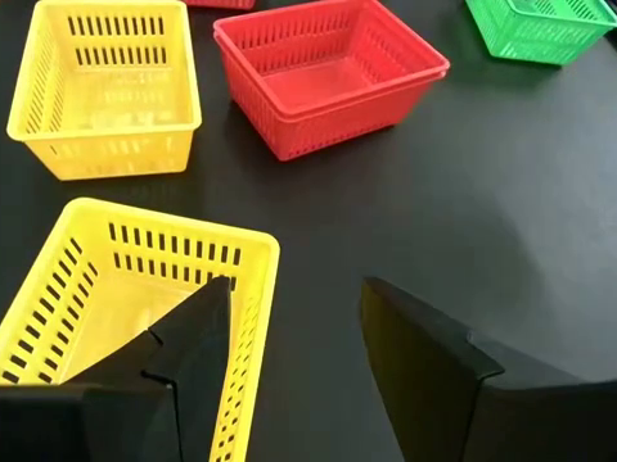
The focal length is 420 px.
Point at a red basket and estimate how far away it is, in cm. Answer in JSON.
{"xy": [333, 69], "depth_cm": 39.0}
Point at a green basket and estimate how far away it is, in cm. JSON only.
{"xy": [541, 31], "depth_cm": 40.3}
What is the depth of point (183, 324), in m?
0.077
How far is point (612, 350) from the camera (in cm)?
26.5
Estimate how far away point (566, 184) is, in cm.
34.8
